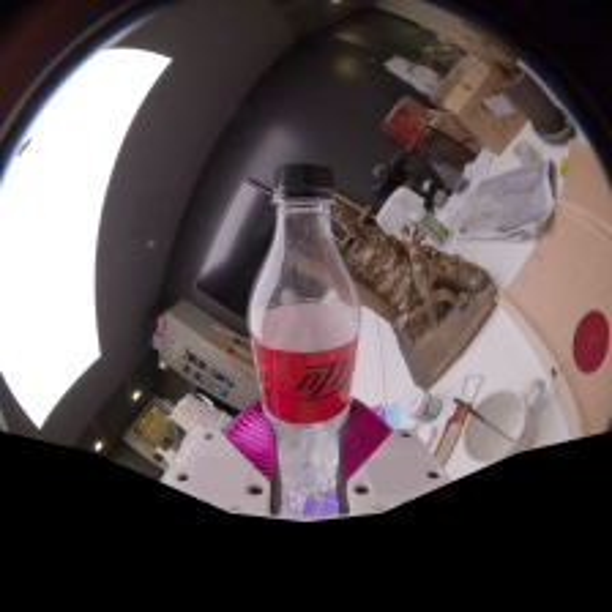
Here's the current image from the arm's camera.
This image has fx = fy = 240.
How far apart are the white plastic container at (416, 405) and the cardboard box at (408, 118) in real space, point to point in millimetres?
2122 mm
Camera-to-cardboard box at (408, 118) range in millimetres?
1384 mm
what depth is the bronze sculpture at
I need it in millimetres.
429 mm
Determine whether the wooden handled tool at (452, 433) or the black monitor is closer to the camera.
The wooden handled tool
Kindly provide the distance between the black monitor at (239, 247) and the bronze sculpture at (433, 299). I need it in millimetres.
2387 mm
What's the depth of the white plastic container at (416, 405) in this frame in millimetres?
352 mm
